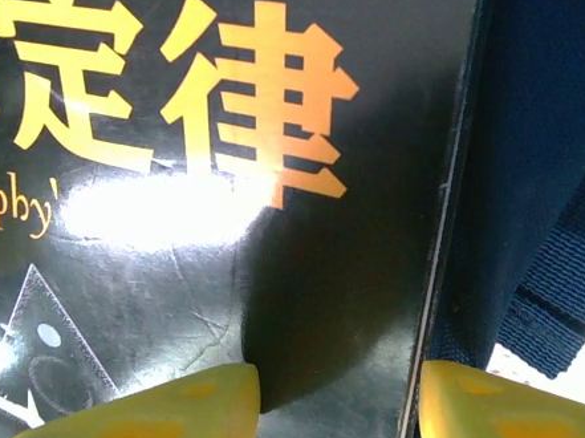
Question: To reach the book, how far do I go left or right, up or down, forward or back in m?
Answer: The move is 0.022 m left, 0.053 m up and 0.007 m forward.

